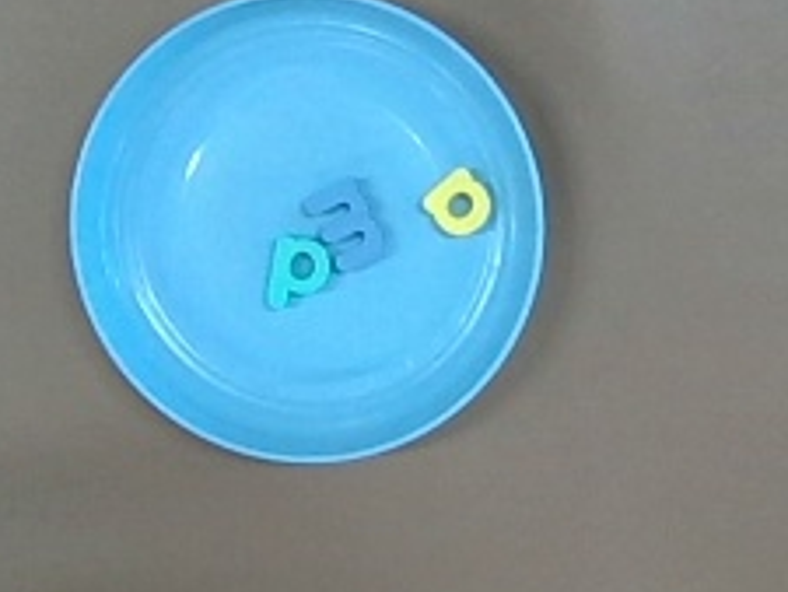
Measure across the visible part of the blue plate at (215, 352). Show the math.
Real size ≈ 20.0 cm
Edges: (70, 246), (544, 207)
Apparent size = √((544 - 70)² + (246 - 207)²) = 476 px
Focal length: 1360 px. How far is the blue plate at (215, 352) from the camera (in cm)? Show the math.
Distance from the camera = focal length · real size / apparent size = 1360 · 20.0 / 476 = 57.1 cm
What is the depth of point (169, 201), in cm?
58.6
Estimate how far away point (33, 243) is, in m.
0.597
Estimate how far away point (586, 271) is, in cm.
58.4
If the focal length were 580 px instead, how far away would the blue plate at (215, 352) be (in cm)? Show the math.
Distance from the camera = focal length · real size / apparent size = 580 · 20.0 / 476 = 24.4 cm
